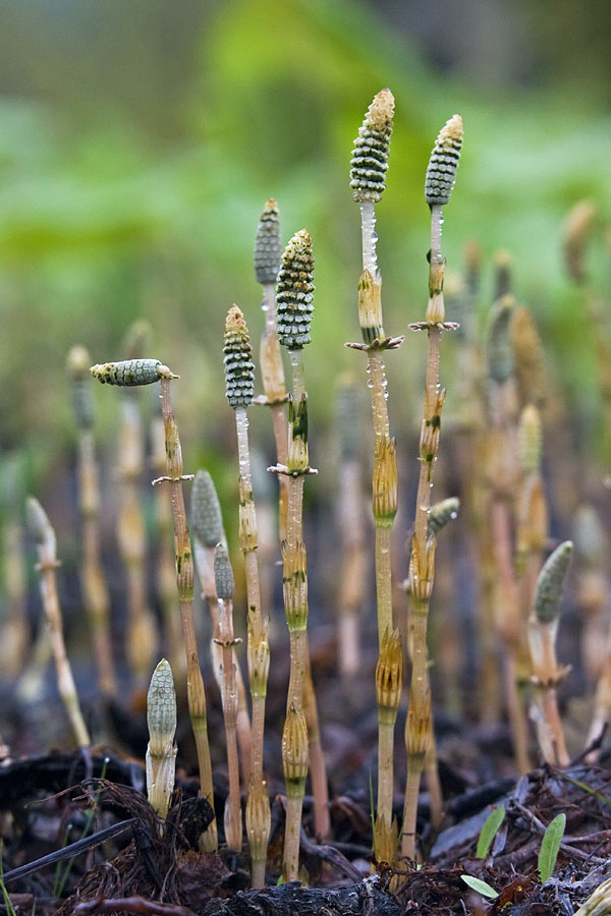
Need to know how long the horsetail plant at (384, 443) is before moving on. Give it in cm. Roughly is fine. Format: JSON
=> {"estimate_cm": 16}
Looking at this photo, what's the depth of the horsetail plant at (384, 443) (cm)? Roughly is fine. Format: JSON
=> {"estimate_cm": 30}
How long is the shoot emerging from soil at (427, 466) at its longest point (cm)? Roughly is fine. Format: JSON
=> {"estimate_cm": 17}
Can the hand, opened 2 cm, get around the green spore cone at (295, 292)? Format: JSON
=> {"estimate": true}
